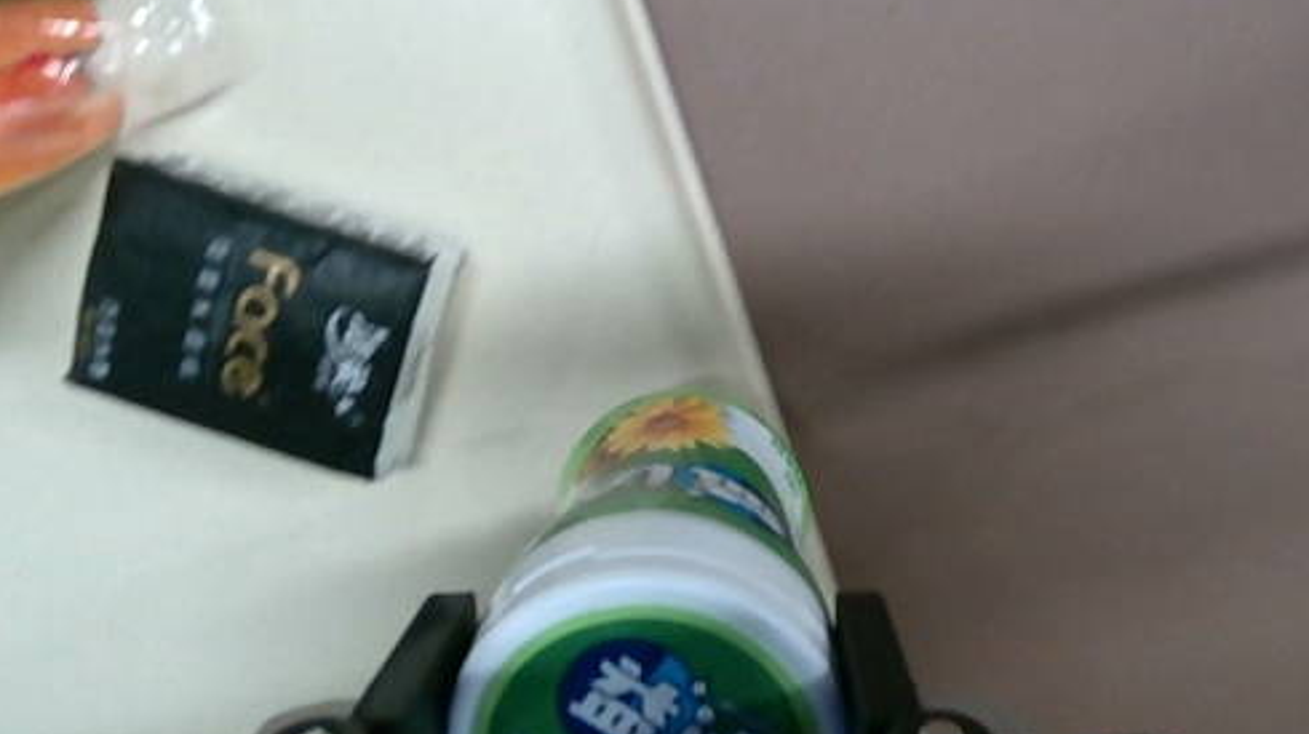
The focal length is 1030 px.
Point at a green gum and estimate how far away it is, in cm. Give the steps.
Position in the image: (666, 639)
Opposite edges: (468, 653), (832, 653)
Apparent span = 832 − 468 = 364 px
True span ≈ 4.6 cm
Distance from the camera = focal length × true span / apparent span = 1030 × 4.6 / 364 = 13.0 cm
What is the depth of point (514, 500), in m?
0.252
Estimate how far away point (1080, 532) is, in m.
0.249
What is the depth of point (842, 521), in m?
0.252
